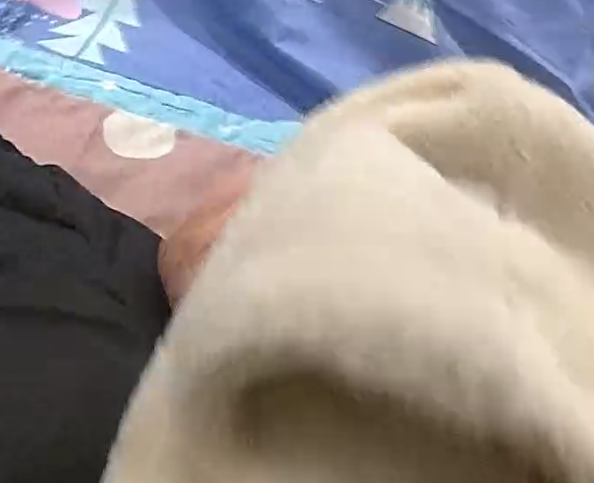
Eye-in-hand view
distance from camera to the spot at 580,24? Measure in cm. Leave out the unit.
73.1
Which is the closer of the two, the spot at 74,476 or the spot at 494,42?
spot at 74,476
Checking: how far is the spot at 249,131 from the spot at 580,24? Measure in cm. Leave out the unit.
55.8
